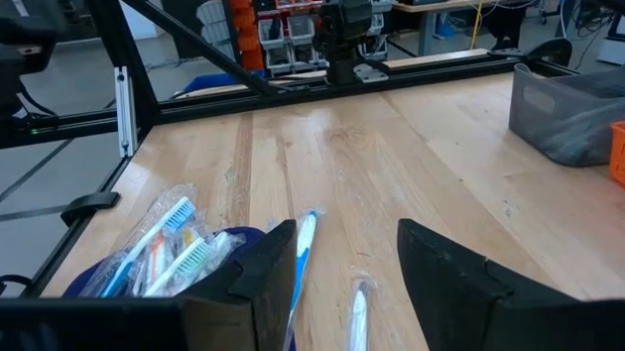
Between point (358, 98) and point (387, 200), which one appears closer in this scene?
point (387, 200)

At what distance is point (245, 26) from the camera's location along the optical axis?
236.0 cm

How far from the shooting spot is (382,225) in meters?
0.309

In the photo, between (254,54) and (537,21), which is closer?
(254,54)

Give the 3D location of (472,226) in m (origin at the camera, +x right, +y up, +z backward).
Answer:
(0.148, -0.047, -0.294)

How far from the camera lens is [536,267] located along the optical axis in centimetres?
25.1

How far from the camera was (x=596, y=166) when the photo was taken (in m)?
0.347

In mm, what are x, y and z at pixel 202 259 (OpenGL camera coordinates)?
(-83, -64, -243)

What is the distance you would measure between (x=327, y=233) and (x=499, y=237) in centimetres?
15.3

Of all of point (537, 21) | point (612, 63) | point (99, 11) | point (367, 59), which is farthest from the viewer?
point (537, 21)

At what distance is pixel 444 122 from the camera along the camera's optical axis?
18.57 inches

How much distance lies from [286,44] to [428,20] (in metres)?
1.031

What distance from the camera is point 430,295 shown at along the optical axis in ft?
0.267

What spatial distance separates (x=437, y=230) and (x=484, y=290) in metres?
0.250

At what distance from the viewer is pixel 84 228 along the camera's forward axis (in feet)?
1.162

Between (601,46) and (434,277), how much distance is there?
4081mm

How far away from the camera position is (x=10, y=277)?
280 mm

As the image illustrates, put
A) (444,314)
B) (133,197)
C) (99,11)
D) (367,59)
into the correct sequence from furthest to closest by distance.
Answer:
(367,59), (99,11), (133,197), (444,314)

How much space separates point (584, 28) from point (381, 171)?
3.438m

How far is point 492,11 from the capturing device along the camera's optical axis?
253.9 cm

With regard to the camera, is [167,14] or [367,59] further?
[367,59]

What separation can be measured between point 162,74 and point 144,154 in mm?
3915

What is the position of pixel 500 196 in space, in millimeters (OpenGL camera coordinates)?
(192, -22, -324)
